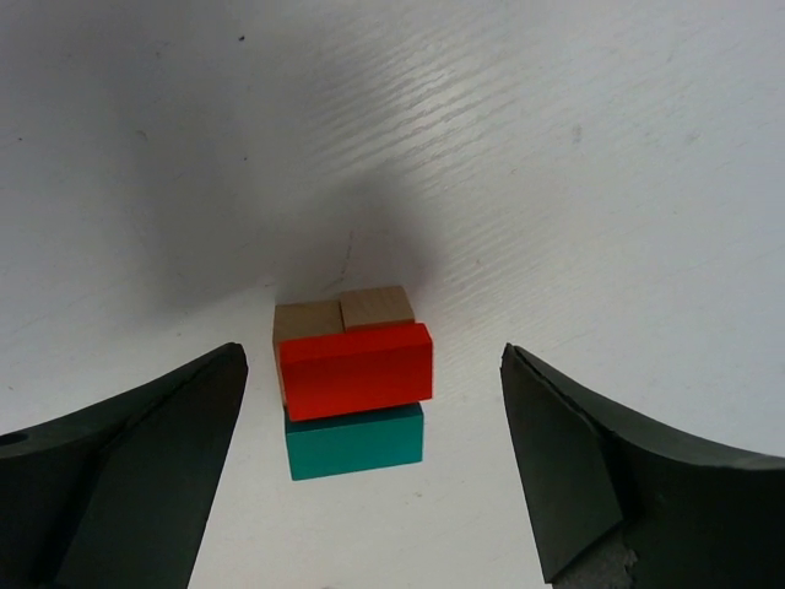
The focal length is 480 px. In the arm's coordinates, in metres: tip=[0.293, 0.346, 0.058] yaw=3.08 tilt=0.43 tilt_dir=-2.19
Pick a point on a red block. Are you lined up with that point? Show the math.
Red block: pixel (372, 368)
Where the gripper would land: (362, 326)
Error right in the picture ≈ 0.002 m
Error up in the picture ≈ -0.010 m
Picture right, in the arm's axes = (cos(yaw), sin(yaw)) = (cos(3.08), sin(3.08)) = (-0.998, 0.062)
Picture up, in the arm's axes = (-sin(yaw), cos(yaw)) = (-0.062, -0.998)
Move = error right * picture right + error up * picture up = 0.002 * (-0.998, 0.062) + (-0.010) * (-0.062, -0.998) = (-0.001, 0.010) m
Target = tip + move = (0.293, 0.346) + (-0.001, 0.010) = (0.292, 0.356) m
Length of the move = sqrt((-0.001)^2 + 0.010^2) = 0.010 m
Lined up (within 0.02 m)? 0.010 < 0.02, so yes
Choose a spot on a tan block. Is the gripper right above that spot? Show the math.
Tan block: pixel (372, 307)
Where the gripper would land: (362, 326)
Error right in the picture ≈ 0.006 m
Error up in the picture ≈ 0.000 m
Picture right, in the arm's axes = (cos(yaw), sin(yaw)) = (cos(3.08), sin(3.08)) = (-0.998, 0.062)
Picture up, in the arm's axes = (-sin(yaw), cos(yaw)) = (-0.062, -0.998)
Move = error right * picture right + error up * picture up = 0.006 * (-0.998, 0.062) + 0.000 * (-0.062, -0.998) = (-0.006, 0.000) m
Target = tip + move = (0.293, 0.346) + (-0.006, 0.000) = (0.287, 0.346) m
Length of the move = sqrt((-0.006)^2 + 0.000^2) = 0.006 m
Lined up (within 0.02 m)? 0.006 < 0.02, so yes
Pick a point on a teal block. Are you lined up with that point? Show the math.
Teal block: pixel (383, 438)
Where the gripper would land: (362, 326)
Error right in the picture ≈ 0.005 m
Error up in the picture ≈ -0.041 m
Picture right, in the arm's axes = (cos(yaw), sin(yaw)) = (cos(3.08), sin(3.08)) = (-0.998, 0.062)
Picture up, in the arm's axes = (-sin(yaw), cos(yaw)) = (-0.062, -0.998)
Move = error right * picture right + error up * picture up = 0.005 * (-0.998, 0.062) + (-0.041) * (-0.062, -0.998) = (-0.002, 0.041) m
Target = tip + move = (0.293, 0.346) + (-0.002, 0.041) = (0.291, 0.387) m
Length of the move = sqrt((-0.002)^2 + 0.041^2) = 0.041 m
Lined up (within 0.02 m)? 0.041 >= 0.02, so no
